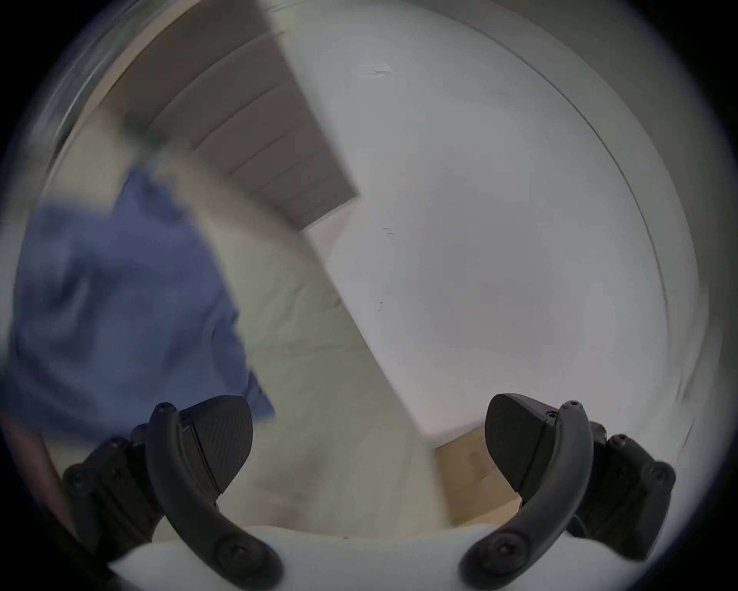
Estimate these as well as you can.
Q: Roughly how far is point (250, 472) from point (309, 308) in the actual scene?
A: 54.9 cm.
Q: In the actual world, point (327, 243) is how far from point (466, 119)?
A: 124.5 cm.
Q: Check which of point (278, 451) and point (466, 119) is farther from the camera.
A: Point (466, 119).
Q: Compared with point (555, 362), is point (250, 472) farther from the camera?
A: No.
Q: Is it point (309, 308) or point (458, 462) that's farther from the camera?
A: Point (458, 462).
Q: I'd like the distance from the camera to point (327, 243).
A: 116.4 cm.
